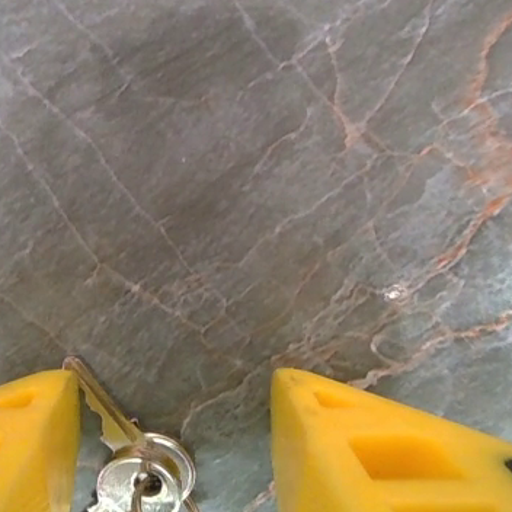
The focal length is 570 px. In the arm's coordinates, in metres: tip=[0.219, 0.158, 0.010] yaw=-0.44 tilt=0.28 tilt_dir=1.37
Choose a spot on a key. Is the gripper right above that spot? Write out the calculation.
Key: at (105, 410)
Spot straight below the gripper: (175, 398)
Gap right in the image ≈ -0.011 m
Gap up in the image ≈ -0.002 m
Image right, in the arm's axes = (cos(yaw), sin(yaw)) = (cos(-0.44), sin(-0.44)) = (0.905, -0.426)
Image up, in the arm's axes = (-sin(yaw), cos(yaw)) = (0.426, 0.905)
Move = gap right × image right + gap up × image up = -0.011 × (0.905, -0.426) + (-0.002) × (0.426, 0.905) = (-0.011, 0.003) m
Target = tip + move = (0.219, 0.158) + (-0.011, 0.003) = (0.208, 0.161) m
Distance to move = √((-0.011)² + 0.003²) = 0.011 m
Lined up (within 0.02 m)? 0.011 < 0.02, so yes
